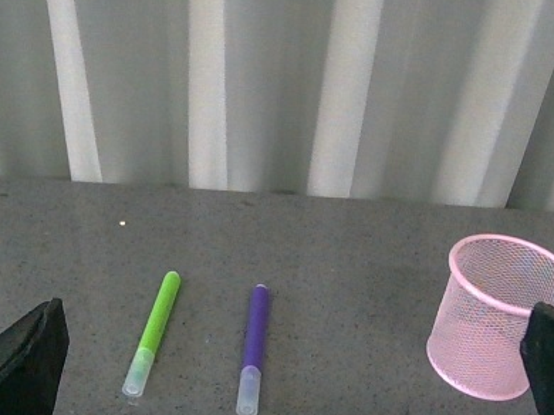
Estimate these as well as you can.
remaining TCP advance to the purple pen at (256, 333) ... 27.8cm
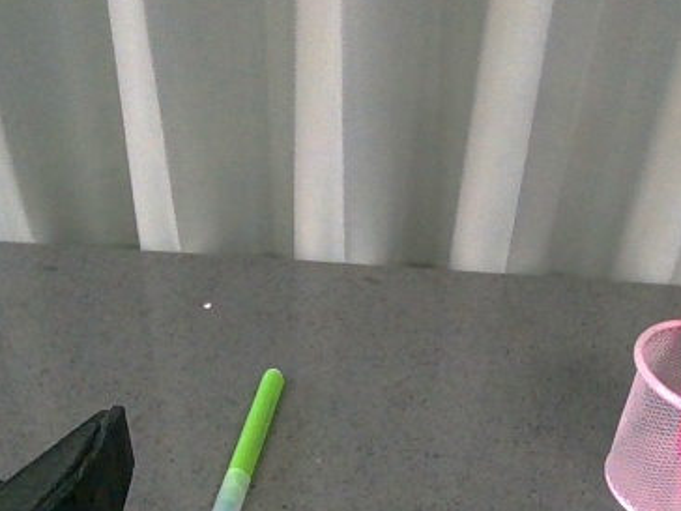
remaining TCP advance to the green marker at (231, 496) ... 24.0cm
